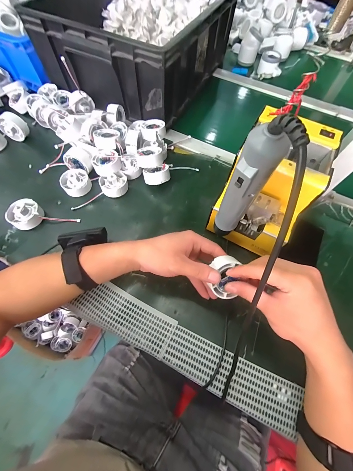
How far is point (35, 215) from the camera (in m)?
0.36
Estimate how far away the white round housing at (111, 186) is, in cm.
41.9
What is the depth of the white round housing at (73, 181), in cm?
41.9
